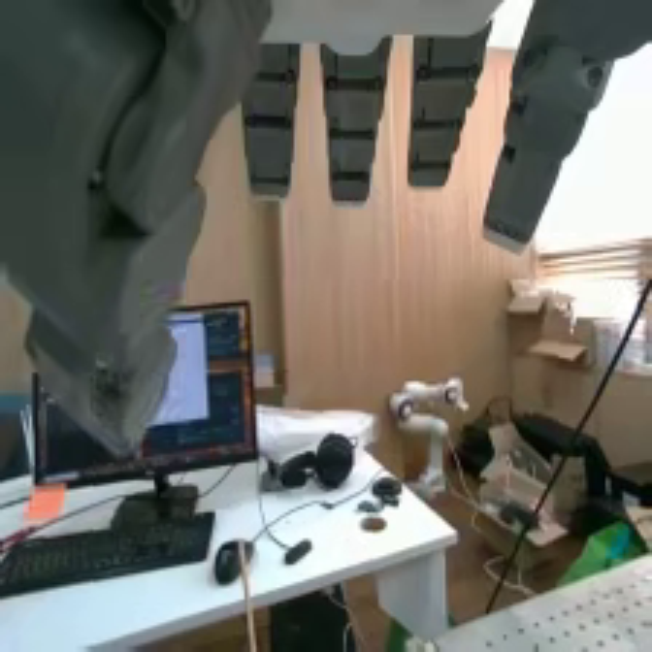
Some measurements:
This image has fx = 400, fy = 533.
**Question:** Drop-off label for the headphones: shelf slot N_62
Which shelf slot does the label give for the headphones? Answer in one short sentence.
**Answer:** The headphones should go in shelf slot N_62.

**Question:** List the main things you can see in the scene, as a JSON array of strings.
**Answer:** ["robot hand", "monitor", "keyboard", "mouse", "headphones", "white desk", "white robot arm", "cardboard boxes", "cables", "wood-panelled wall"]

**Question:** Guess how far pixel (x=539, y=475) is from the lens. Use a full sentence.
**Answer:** Pixel (x=539, y=475) lies at roughly 7.4 ft from the camera.

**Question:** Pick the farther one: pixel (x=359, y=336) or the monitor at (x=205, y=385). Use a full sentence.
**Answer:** Comparing how far pixel (x=359, y=336) and the monitor at (x=205, y=385) are from the camera, the farther is pixel (x=359, y=336).

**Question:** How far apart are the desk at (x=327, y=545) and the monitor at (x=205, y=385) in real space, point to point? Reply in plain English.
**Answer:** Straight-line distance, the desk at (x=327, y=545) to the monitor at (x=205, y=385): 1.5 ft.

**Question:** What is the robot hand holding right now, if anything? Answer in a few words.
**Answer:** Nothing, it's empty.

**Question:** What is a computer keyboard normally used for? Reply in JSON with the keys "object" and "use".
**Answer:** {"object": "keyboard", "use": "typing text and commands into a computer"}

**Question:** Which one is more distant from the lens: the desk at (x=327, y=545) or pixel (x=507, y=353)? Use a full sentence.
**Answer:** Between pixel (x=507, y=353) and the desk at (x=327, y=545), the one that lies farther from the camera is pixel (x=507, y=353).

